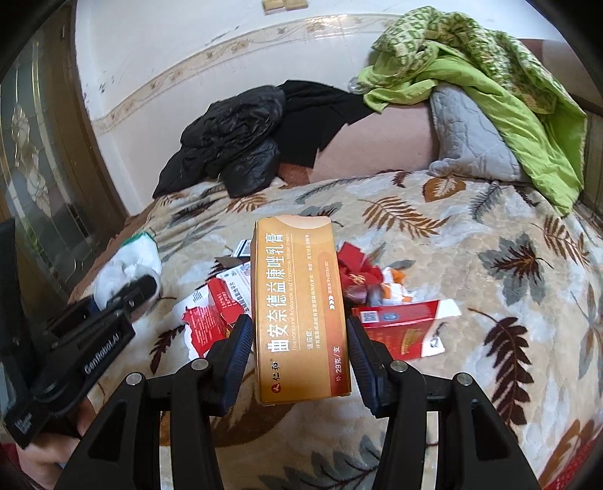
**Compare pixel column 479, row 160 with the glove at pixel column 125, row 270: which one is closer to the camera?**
Looks like the glove at pixel column 125, row 270.

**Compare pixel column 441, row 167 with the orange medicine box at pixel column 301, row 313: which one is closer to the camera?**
Looks like the orange medicine box at pixel column 301, row 313.

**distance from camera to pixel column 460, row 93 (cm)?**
Roughly 39.2 cm from the viewpoint.

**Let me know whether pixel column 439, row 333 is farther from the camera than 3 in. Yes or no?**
yes

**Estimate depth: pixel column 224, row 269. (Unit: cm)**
34.9 cm.

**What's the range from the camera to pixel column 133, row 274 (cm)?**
Looks like 15.9 cm.

